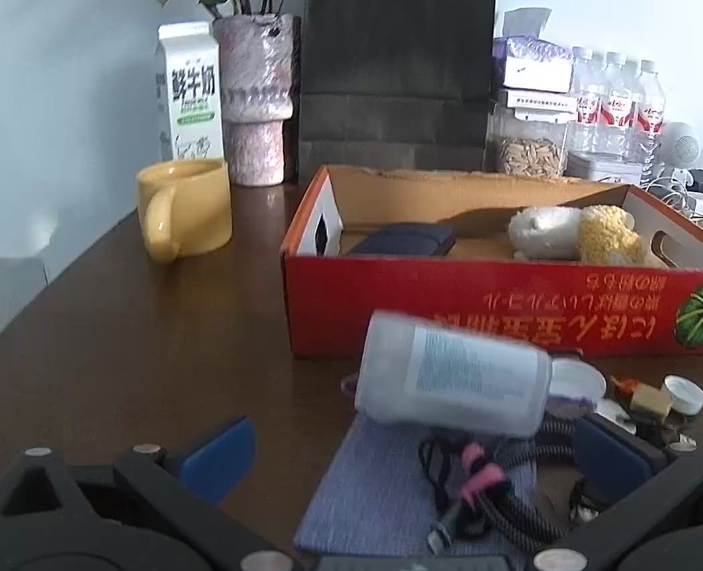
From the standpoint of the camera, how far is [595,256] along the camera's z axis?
0.37 meters

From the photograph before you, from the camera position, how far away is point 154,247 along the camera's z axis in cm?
40.0

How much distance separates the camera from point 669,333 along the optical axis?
0.949ft

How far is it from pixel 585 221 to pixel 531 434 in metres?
0.27

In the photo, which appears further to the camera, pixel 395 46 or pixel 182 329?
pixel 395 46

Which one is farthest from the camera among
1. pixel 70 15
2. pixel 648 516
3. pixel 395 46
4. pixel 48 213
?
pixel 48 213

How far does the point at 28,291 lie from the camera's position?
0.89 m

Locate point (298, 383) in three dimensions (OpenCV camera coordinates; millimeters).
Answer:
(-32, 57, 291)

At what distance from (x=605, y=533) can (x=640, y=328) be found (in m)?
0.27

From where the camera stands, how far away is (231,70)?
23.57 inches

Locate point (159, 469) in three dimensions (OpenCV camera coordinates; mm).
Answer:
(-38, 35, 87)

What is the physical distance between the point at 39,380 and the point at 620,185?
1.800 feet

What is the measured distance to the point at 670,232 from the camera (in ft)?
1.25

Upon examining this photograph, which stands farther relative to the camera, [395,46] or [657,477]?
[395,46]

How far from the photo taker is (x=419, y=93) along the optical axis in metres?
0.62

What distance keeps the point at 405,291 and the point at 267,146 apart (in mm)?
451

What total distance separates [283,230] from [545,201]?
0.27 meters

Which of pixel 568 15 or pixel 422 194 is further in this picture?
pixel 568 15

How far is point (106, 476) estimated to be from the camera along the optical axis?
8.7 cm

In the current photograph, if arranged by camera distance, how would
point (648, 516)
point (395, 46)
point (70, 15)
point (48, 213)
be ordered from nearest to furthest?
point (648, 516)
point (395, 46)
point (70, 15)
point (48, 213)

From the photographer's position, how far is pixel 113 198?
2.627ft

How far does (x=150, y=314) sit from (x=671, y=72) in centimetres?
84.0

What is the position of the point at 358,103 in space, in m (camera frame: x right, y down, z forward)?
(0.006, -0.238, 0.630)
